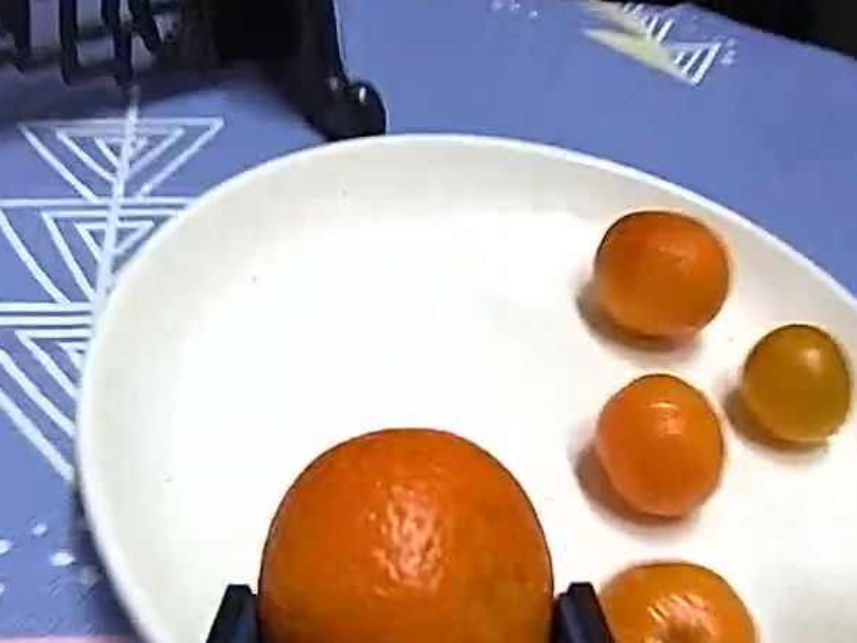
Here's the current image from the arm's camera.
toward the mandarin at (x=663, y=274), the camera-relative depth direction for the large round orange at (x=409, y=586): farther
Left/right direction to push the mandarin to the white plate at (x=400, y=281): left.
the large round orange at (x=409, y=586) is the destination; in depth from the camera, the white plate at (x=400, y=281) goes closer
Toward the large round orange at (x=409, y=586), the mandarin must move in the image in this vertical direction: down.
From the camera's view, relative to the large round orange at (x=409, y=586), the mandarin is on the right.
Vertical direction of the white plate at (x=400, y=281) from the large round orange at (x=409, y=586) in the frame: up
